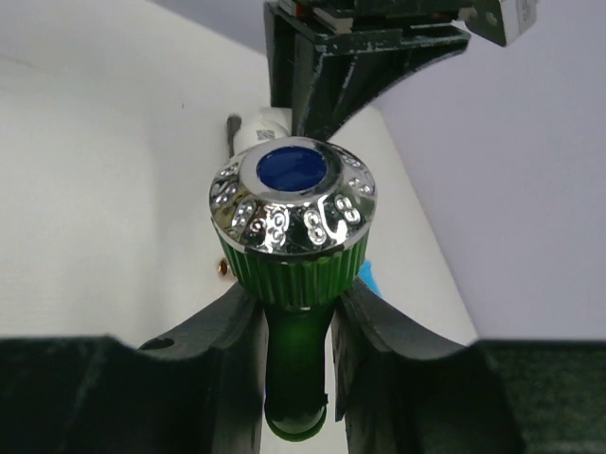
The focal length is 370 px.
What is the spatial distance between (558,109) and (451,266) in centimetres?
29.7

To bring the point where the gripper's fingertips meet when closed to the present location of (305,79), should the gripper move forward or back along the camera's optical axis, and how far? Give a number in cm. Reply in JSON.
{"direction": "forward", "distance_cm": 4.7}

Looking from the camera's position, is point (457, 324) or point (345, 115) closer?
point (345, 115)

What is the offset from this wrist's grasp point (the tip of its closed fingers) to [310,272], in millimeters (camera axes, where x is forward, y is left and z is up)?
(-71, -3, 9)

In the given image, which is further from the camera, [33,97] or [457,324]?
[457,324]

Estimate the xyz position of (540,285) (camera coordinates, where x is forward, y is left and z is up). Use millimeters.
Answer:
(552, -356, -81)

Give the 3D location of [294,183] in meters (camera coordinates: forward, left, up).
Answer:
(0.080, 0.002, 0.010)

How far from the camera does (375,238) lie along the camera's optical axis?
0.569m

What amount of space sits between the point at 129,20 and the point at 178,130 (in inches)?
6.98

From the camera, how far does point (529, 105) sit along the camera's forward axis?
581 millimetres

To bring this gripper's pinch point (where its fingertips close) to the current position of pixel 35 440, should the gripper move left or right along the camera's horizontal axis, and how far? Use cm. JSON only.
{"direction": "left", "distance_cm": 2.0}

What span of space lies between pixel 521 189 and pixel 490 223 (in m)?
0.071

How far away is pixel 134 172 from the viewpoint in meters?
0.367

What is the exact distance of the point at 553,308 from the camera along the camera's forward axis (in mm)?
537

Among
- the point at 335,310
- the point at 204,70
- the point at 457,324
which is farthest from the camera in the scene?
the point at 457,324

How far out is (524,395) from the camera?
0.031 meters

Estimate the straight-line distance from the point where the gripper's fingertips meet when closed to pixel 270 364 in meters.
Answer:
0.049

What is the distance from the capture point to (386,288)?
1.722 ft

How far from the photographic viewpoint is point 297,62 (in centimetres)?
19.8

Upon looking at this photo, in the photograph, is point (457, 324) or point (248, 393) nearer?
point (248, 393)

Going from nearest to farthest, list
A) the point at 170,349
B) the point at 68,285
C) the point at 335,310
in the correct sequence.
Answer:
the point at 170,349, the point at 335,310, the point at 68,285

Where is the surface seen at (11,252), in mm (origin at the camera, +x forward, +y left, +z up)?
(270, 216, -15)

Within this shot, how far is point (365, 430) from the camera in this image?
0.233ft

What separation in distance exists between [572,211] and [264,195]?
0.598 m

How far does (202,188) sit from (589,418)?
1.341 ft

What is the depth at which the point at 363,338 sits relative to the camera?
3.07 inches

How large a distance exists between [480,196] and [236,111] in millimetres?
431
